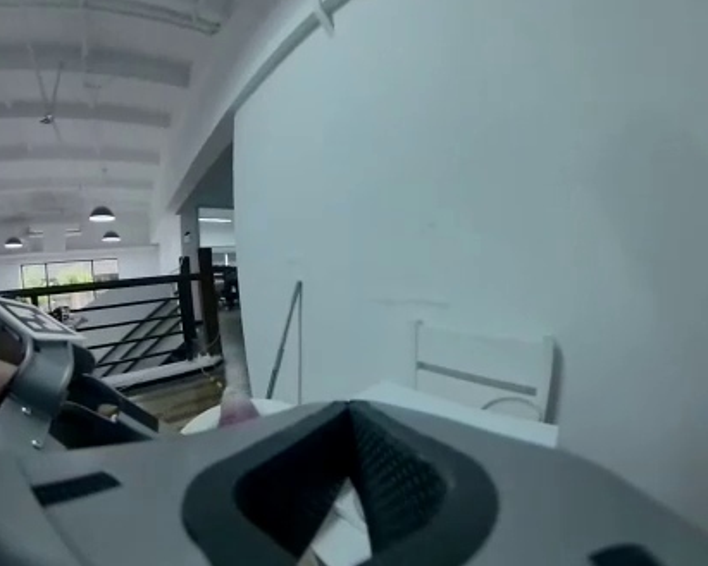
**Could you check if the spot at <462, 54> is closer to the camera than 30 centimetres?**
No.

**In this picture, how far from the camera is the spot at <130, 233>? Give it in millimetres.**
Approx. 4493 millimetres.

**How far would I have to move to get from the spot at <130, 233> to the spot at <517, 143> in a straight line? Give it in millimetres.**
Approx. 6570 millimetres.

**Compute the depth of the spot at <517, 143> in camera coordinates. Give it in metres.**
Approx. 0.463 metres.

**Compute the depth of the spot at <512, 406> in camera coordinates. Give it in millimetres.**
Approx. 492 millimetres.

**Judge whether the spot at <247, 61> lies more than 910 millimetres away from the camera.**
Yes.

